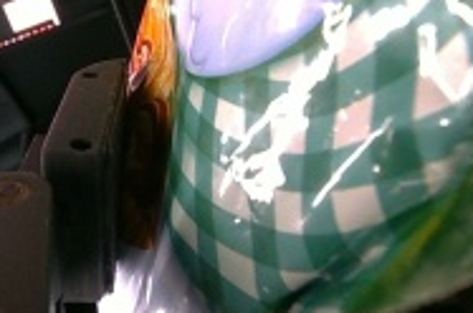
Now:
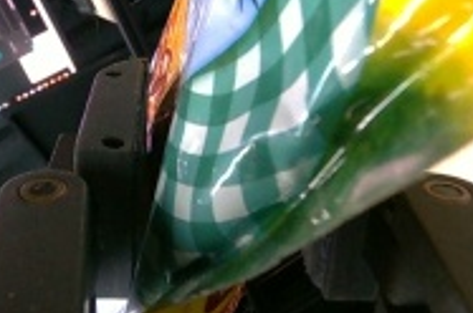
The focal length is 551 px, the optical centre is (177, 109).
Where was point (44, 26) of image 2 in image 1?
out of view
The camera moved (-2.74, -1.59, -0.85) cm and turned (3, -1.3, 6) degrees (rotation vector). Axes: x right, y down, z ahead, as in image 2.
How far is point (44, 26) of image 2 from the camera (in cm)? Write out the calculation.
In image 1: out of view, so can't triangulate
Depth ≈ 174.7 cm
